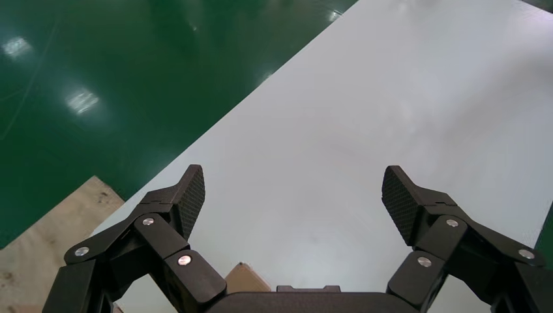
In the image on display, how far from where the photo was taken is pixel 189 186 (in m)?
0.134

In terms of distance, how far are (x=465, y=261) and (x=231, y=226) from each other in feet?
1.404

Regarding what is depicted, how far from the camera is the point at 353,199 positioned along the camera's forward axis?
527 millimetres

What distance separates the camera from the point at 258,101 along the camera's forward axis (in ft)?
1.955

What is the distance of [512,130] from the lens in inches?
24.06

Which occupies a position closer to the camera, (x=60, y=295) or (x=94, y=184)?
(x=60, y=295)

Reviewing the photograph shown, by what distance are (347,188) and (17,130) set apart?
56.19 inches

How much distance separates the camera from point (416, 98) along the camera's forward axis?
625 millimetres

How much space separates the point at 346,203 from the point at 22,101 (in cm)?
149.2

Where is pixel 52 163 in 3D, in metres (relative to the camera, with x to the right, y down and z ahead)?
(-0.928, 0.017, 1.161)

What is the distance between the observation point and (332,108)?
601 millimetres

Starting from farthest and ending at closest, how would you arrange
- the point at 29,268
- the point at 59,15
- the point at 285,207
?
the point at 59,15 > the point at 29,268 > the point at 285,207

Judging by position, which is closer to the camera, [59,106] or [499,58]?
[499,58]

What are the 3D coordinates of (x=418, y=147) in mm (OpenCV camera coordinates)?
(290, -25, 579)

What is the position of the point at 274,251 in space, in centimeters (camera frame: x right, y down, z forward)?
(-0.4, 15.6, 48.4)

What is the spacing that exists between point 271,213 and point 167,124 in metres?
0.921

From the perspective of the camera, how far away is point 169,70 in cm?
132.3

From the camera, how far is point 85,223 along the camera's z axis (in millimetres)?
1085

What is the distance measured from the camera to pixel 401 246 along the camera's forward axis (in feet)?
1.640

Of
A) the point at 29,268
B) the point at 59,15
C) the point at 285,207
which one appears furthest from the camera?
the point at 59,15

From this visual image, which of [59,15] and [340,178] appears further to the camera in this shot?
[59,15]

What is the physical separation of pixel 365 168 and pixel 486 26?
1.804 ft

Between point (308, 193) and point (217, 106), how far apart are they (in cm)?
87.4
